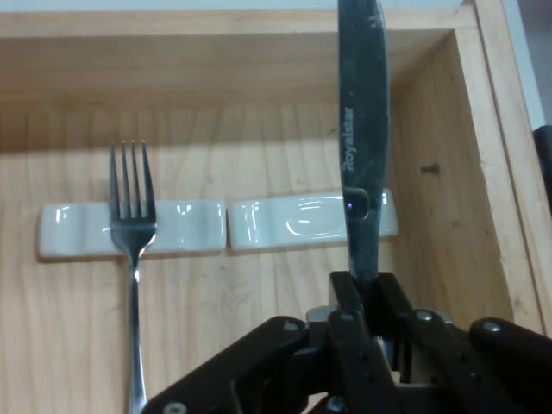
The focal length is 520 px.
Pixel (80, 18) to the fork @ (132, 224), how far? about 12.4 cm
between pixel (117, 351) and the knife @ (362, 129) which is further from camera pixel (117, 351)
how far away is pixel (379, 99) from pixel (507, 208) about 15.7 cm
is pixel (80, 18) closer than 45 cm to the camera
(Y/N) Y
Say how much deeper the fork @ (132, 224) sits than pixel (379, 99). about 16.9 cm
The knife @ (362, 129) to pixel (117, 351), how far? about 23.2 cm
